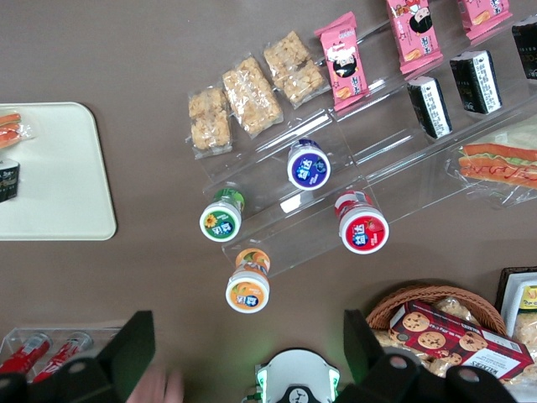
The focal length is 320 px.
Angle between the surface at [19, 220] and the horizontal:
0 degrees
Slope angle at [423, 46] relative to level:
8 degrees
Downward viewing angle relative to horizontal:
70 degrees
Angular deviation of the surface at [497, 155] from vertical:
19 degrees
